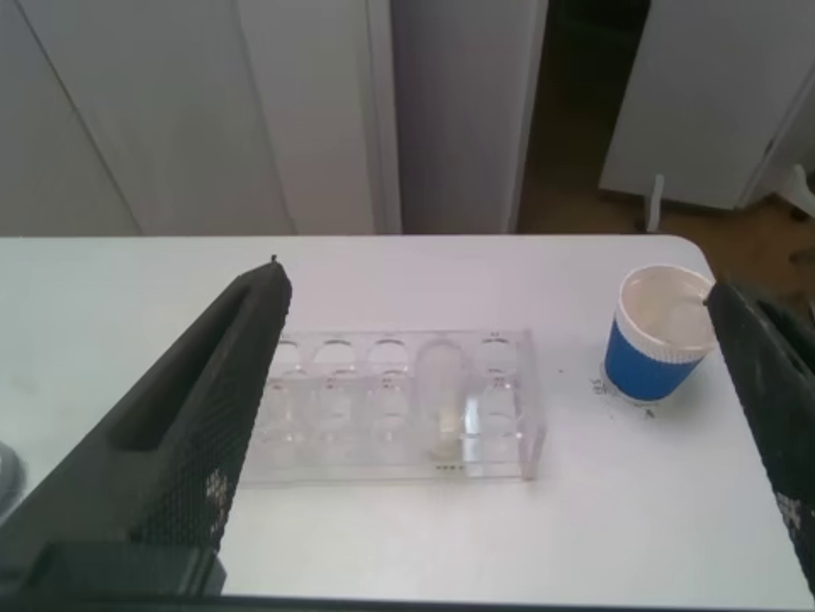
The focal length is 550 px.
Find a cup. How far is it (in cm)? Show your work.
Location: (663, 339)
Endpoints: (650, 400), (677, 267)
Size in the image = sqrt((677 - 650)**2 + (400 - 267)**2) = 136 px
Physical size ~ 10.0 cm
Depth = focal length * physical size / size in the image = 550 * 10.0 / 136 = 40.4 cm
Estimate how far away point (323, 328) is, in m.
0.463
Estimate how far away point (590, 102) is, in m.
2.011
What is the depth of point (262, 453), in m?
0.387
